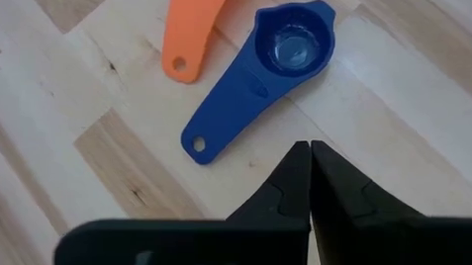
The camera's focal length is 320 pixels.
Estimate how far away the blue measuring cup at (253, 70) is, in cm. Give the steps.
Physical size: about 12.3 cm
Edge pixels: (186, 126), (330, 7)
Size in the image = sqrt((330 - 186)^2 + (126 - 7)^2) = 187 px
Depth = focal length * physical size / size in the image = 320 * 12.3 / 187 = 21.0 cm
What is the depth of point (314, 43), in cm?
22.3
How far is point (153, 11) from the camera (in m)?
0.24
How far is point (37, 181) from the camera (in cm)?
22.4
